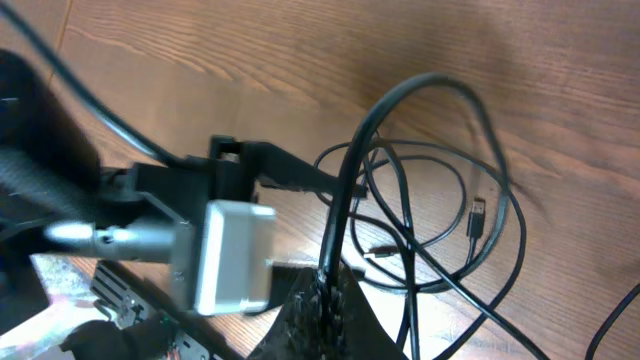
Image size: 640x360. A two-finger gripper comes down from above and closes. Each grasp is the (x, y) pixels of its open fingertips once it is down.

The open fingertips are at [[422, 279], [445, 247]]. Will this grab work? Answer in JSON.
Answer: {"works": true}

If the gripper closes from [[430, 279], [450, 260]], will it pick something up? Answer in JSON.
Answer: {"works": true}

